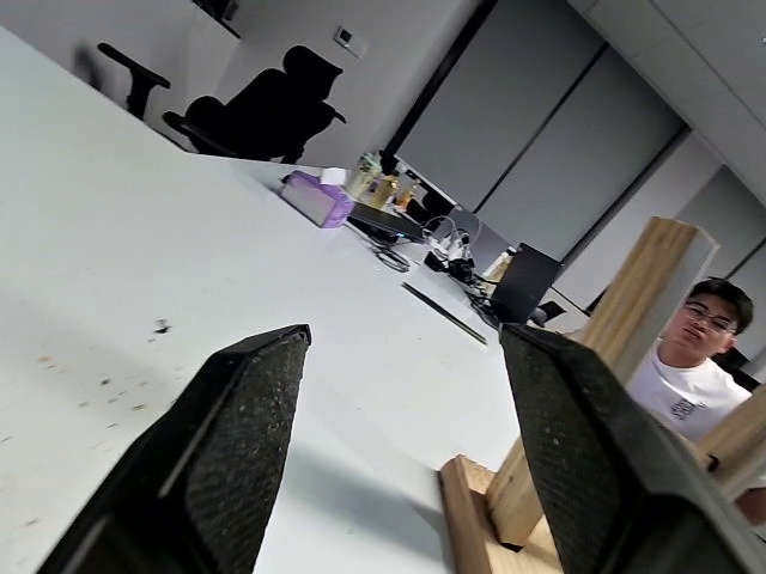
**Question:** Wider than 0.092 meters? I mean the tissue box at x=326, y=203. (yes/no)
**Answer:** no

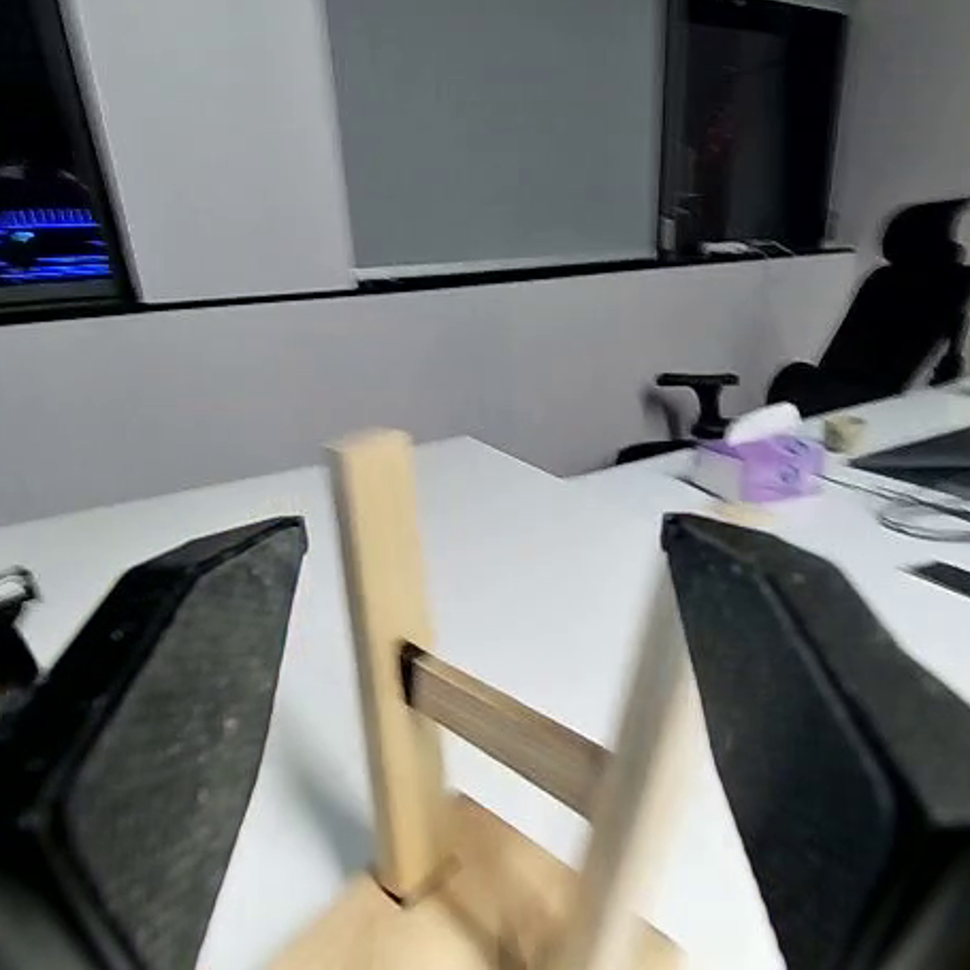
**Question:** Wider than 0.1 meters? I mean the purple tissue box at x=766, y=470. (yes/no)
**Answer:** no

